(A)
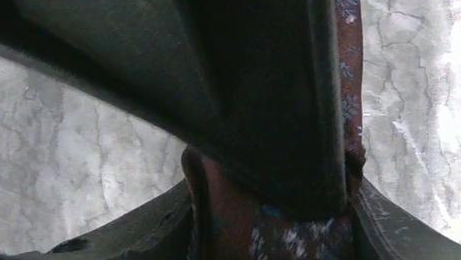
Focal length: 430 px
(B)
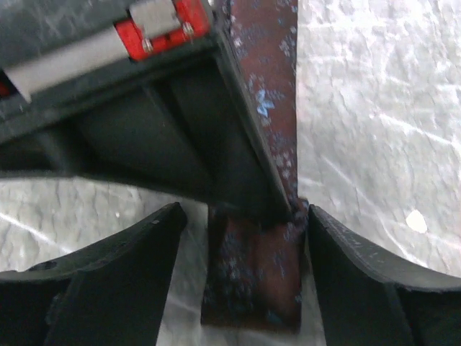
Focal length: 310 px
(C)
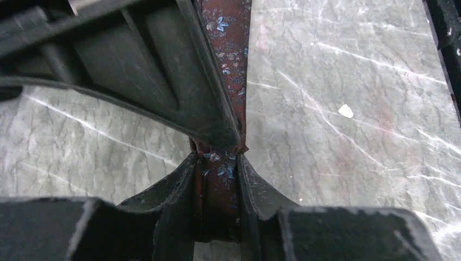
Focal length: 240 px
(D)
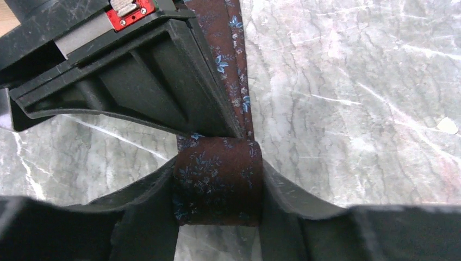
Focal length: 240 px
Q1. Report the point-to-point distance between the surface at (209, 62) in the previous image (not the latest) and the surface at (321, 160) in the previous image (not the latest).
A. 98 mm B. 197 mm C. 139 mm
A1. A

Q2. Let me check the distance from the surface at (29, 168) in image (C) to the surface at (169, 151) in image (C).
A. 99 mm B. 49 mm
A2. A

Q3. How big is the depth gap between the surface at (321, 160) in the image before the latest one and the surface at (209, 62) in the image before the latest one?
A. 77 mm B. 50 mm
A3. B

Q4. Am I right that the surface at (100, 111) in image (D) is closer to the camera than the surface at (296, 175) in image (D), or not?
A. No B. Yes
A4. B

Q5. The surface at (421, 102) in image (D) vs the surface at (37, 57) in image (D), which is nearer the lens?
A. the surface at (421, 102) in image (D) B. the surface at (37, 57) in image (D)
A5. B

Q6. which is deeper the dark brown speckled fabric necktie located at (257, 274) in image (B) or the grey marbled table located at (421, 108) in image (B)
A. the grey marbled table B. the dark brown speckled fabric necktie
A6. A

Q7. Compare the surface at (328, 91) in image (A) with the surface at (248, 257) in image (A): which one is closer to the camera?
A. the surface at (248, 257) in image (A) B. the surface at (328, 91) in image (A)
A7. B

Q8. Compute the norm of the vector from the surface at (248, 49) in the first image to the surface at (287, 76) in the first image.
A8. 9 mm.

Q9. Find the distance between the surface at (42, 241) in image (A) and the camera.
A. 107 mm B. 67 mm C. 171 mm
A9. C

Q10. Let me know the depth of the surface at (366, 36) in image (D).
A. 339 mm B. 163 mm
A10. B

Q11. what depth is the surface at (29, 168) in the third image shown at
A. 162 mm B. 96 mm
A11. A

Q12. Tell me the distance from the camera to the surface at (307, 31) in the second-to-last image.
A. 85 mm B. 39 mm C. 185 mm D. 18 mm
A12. C

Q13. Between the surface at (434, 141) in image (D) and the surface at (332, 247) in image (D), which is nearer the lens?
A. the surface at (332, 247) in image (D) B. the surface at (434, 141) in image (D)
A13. A

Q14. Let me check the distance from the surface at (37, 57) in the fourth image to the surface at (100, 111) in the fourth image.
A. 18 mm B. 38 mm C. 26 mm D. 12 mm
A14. B

